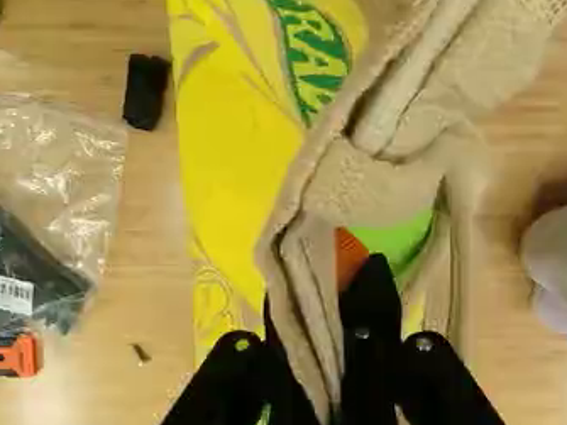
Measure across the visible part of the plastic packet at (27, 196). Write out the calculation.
Physical size ≈ 22.4 cm
Edges: (14, 332), (37, 100)
Size in the image = √((37 − 14)² + (332 − 100)²) = 233 px
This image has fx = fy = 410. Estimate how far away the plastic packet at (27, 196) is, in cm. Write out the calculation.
Depth = focal length × physical size / size in the image = 410 × 22.4 / 233 = 39.4 cm
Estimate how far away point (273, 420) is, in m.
0.102
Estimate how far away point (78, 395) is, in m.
0.412
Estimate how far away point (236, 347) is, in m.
0.122
